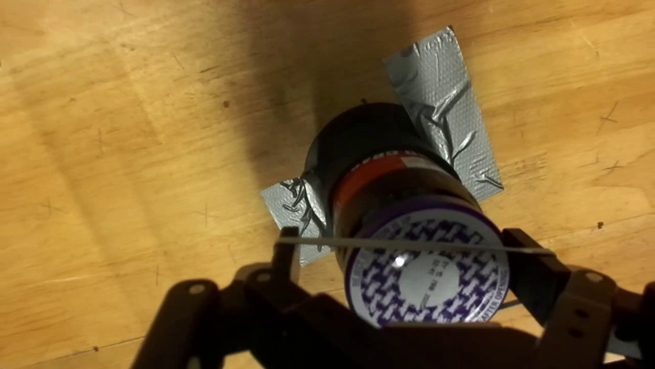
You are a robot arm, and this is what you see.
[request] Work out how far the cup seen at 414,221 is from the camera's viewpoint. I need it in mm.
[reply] 149 mm.
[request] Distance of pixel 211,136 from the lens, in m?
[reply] 0.261 m.
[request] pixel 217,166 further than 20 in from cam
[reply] No.
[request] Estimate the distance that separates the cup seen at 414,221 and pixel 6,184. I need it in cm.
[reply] 28.9 cm.
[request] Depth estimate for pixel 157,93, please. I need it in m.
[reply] 0.249 m.
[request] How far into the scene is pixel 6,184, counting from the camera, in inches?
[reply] 10.5 in.
